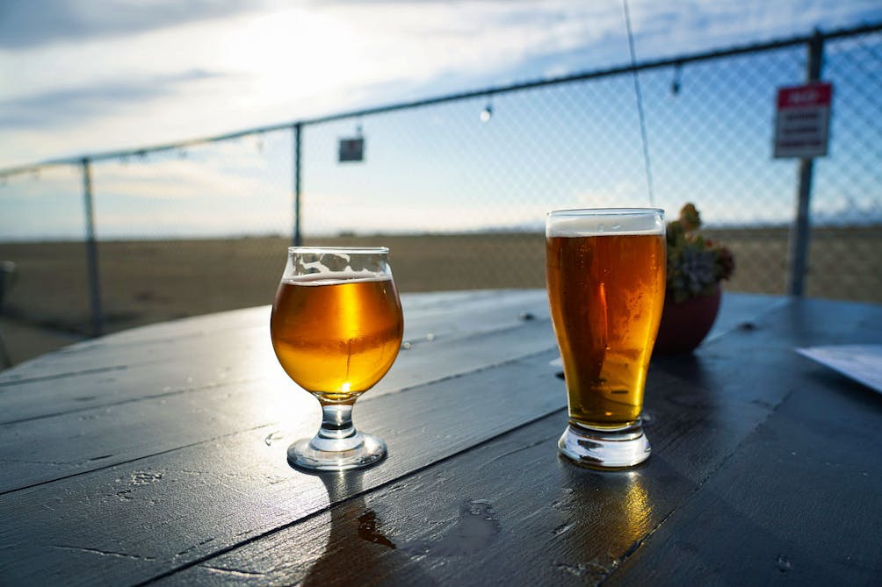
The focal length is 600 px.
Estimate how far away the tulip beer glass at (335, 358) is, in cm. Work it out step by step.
Endpoints: (335, 247), (335, 471)
Actual size: about 21.1 cm
Apparent size = 471 - 247 = 224 px
Depth = focal length * actual size / apparent size = 600 * 21.1 / 224 = 56.5 cm
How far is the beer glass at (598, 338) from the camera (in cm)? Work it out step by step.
Endpoints: (605, 209), (605, 468)
Actual size: about 24.6 cm
Apparent size = 468 - 209 = 259 px
Depth = focal length * actual size / apparent size = 600 * 24.6 / 259 = 57.0 cm
